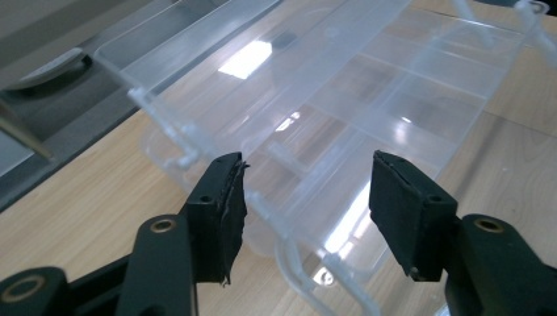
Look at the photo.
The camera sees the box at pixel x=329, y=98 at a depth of 39.1 cm.
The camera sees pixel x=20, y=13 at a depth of 94.1 cm.
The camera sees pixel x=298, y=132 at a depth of 36.4 cm.
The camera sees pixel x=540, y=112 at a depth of 33.3 cm.
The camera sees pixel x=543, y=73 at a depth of 36.6 cm.
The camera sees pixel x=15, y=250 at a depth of 32.1 cm.
